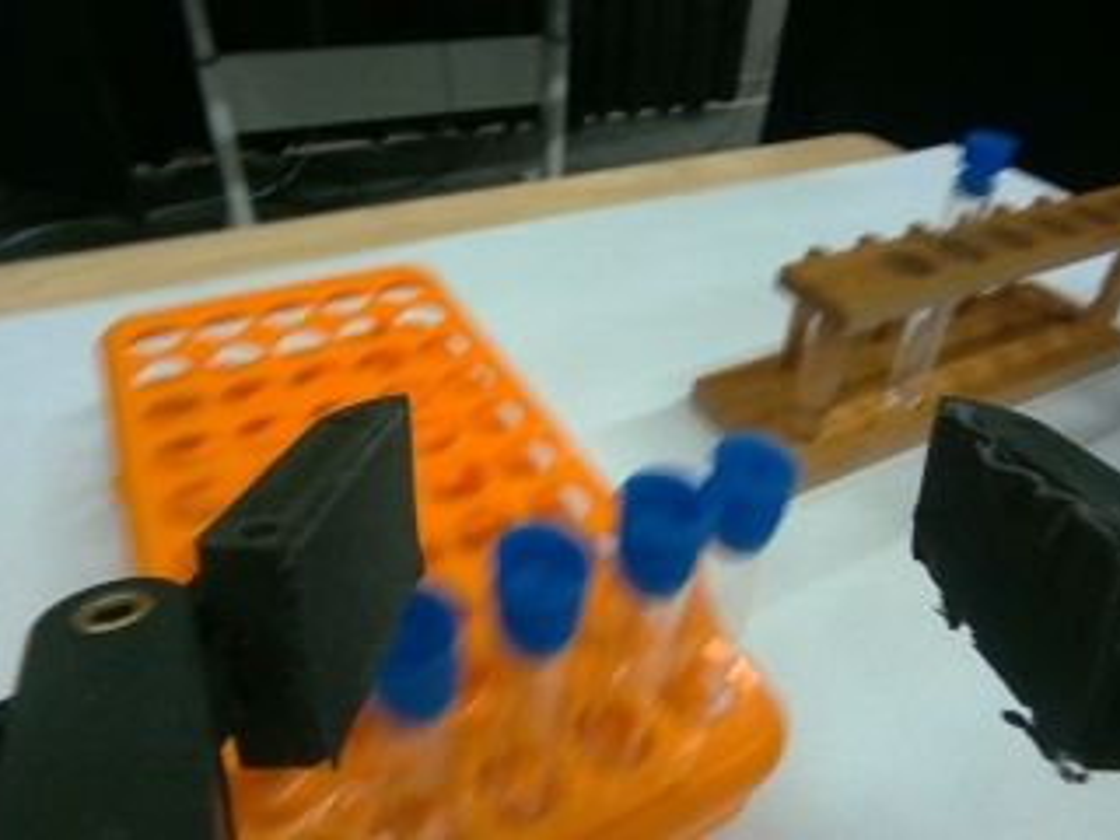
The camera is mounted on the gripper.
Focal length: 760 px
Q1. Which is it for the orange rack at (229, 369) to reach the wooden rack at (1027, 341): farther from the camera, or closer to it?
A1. Farther

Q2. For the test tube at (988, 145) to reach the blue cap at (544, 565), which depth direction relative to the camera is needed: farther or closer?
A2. Closer

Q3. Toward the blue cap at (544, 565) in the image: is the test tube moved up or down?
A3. Down

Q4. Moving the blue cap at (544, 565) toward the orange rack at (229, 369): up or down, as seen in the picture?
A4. Up

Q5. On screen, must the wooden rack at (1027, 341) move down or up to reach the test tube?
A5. Up

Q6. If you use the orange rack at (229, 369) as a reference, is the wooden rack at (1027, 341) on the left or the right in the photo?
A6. Right

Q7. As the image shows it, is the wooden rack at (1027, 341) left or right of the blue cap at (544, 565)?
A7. Right

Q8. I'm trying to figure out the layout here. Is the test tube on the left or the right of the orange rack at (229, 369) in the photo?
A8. Right

